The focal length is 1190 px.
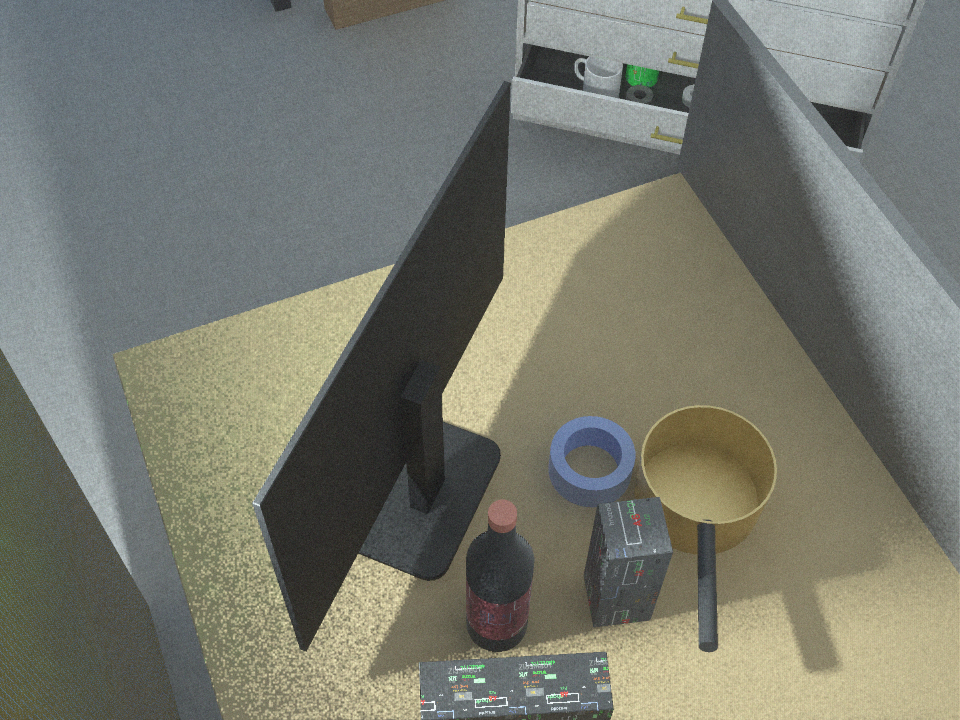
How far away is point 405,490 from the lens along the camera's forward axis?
1564mm

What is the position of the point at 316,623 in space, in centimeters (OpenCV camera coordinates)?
(-18.2, 29.3, 132.0)

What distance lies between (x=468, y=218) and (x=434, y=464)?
1.064 feet

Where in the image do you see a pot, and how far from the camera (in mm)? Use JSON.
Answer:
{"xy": [707, 484], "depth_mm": 1579}

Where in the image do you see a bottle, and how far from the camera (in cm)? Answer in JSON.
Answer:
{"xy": [499, 582], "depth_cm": 129.1}

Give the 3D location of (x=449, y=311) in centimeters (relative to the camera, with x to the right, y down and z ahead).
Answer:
(-3.6, -5.7, 140.8)

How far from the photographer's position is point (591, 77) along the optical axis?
2.88 metres

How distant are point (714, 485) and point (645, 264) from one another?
0.38 metres

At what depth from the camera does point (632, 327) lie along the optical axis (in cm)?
172.7

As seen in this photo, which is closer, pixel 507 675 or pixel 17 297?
pixel 507 675

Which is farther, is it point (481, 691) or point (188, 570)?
point (188, 570)

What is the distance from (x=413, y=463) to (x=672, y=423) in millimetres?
354

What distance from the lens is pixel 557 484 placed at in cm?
156.1

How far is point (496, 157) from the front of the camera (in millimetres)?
1374

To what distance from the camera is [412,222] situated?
2922 millimetres

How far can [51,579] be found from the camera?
1.40 metres

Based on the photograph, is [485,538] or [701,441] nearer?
[485,538]

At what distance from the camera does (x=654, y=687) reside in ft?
4.69

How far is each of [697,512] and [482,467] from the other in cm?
28.8
